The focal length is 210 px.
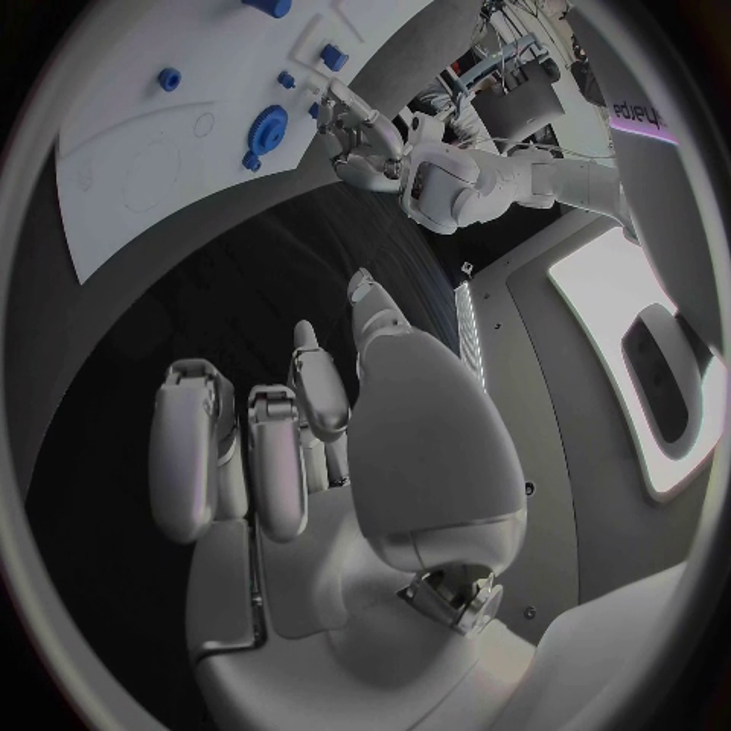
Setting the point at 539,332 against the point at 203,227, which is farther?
the point at 539,332

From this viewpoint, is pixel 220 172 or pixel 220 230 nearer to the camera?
pixel 220 172

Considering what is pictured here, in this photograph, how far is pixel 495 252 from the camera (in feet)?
8.242

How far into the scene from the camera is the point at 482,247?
2551mm

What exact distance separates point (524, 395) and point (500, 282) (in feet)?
4.910

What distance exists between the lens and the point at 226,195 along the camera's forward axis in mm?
234

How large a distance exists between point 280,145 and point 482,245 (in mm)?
3220

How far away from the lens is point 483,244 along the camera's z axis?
2.521 metres

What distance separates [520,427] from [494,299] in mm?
1472

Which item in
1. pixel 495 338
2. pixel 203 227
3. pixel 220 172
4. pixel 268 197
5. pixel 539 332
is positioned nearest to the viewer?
pixel 220 172

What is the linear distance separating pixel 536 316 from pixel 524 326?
0.167 metres

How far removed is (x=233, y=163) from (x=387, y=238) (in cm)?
158.8

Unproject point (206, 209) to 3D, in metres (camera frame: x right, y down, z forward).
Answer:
(-0.218, -0.178, 0.212)

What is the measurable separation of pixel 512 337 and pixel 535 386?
0.551m

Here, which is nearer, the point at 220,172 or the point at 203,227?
the point at 220,172

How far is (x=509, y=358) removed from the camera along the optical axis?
166.5cm

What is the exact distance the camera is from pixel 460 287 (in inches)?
113.07

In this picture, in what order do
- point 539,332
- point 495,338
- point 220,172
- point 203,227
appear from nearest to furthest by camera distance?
point 220,172 → point 203,227 → point 539,332 → point 495,338

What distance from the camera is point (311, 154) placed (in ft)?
1.173

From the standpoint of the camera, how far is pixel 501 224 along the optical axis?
2.256 meters

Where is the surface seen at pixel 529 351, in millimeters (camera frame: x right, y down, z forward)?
(1581, -105, 1526)

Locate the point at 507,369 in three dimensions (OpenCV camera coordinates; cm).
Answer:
(138.7, 3.1, 162.4)

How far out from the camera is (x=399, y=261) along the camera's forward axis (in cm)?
163.4
